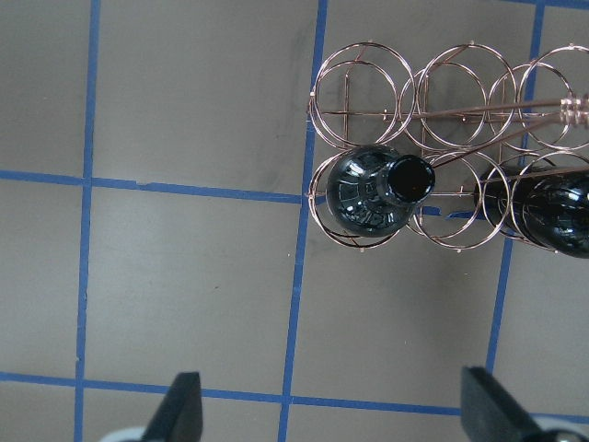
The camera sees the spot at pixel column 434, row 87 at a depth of 47.1 cm.
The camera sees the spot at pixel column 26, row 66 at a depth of 46.1 cm.
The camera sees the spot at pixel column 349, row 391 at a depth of 50.9 cm.
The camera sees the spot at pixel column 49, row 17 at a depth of 45.5 cm.
